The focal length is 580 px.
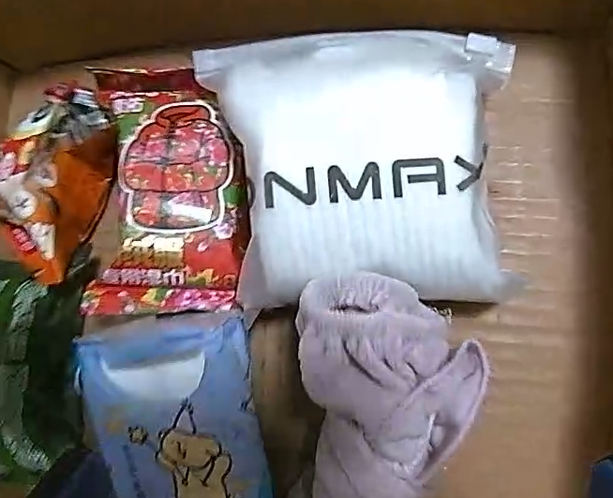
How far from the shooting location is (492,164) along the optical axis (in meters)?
0.23

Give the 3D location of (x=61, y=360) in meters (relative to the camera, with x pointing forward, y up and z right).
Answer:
(0.232, -0.047, -0.107)

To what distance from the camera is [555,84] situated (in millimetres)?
234

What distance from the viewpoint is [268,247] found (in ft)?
0.64

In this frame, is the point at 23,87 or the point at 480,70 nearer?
the point at 480,70

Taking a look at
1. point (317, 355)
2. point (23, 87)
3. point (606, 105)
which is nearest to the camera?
point (317, 355)

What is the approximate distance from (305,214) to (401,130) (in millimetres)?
42

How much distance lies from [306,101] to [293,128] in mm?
10

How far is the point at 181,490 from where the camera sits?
0.21 meters

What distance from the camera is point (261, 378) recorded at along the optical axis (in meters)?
0.24

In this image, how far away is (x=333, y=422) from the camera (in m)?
0.19

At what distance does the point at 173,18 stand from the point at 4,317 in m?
0.16

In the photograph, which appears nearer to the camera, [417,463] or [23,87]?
[417,463]

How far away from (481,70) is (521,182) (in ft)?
0.18

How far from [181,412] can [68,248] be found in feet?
0.30

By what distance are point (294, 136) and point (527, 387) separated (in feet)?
0.44

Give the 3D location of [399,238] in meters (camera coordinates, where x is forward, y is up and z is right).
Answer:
(0.187, 0.003, 0.030)

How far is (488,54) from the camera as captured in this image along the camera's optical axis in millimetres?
209

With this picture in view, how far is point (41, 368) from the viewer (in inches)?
8.97

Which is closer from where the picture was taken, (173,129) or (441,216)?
(441,216)

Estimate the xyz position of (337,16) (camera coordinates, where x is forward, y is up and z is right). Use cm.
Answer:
(26.5, 11.3, 1.4)

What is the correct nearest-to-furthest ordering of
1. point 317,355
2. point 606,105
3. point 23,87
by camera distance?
1. point 317,355
2. point 606,105
3. point 23,87

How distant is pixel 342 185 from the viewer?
7.39 inches
